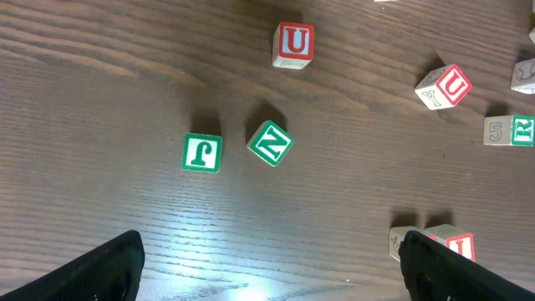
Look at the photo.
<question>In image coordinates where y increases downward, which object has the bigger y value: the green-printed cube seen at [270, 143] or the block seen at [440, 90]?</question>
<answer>the green-printed cube</answer>
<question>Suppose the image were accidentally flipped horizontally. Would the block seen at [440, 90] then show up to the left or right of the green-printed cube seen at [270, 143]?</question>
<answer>left</answer>
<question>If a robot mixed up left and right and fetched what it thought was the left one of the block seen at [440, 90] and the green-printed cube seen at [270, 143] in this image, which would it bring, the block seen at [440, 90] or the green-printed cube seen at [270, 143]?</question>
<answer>the block</answer>
